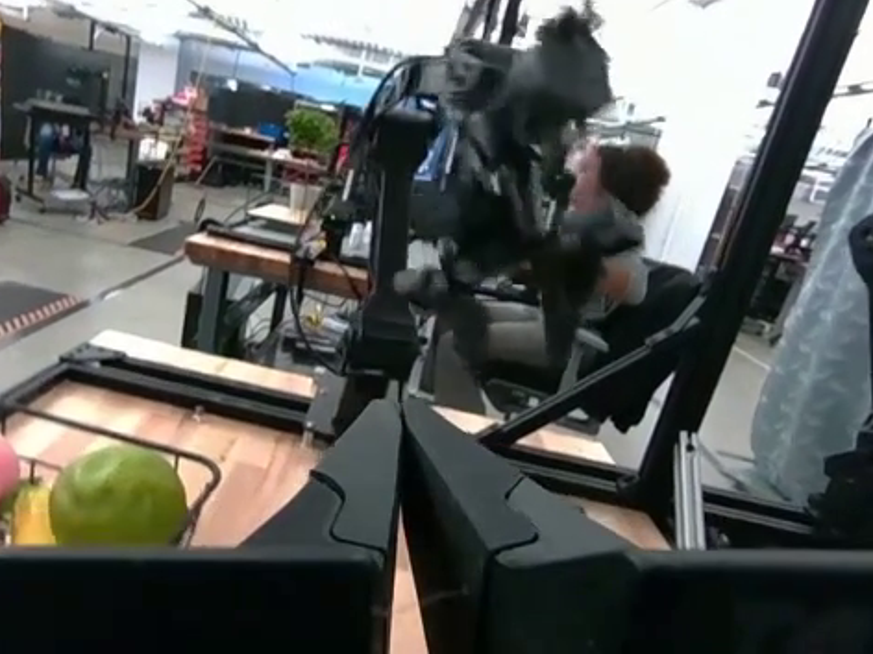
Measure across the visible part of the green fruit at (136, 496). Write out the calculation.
True size ~ 7.1 cm
Edges: (50, 496), (185, 496)
Apparent size = 185 - 50 = 135 px
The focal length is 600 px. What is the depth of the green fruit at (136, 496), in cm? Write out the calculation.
Depth = focal length * true size / apparent size = 600 * 7.1 / 135 = 31.6 cm
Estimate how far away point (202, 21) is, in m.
5.08
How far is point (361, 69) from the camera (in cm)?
511.6
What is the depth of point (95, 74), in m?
5.10
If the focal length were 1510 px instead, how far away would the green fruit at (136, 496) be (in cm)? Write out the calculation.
Depth = focal length * true size / apparent size = 1510 * 7.1 / 135 = 79.4 cm
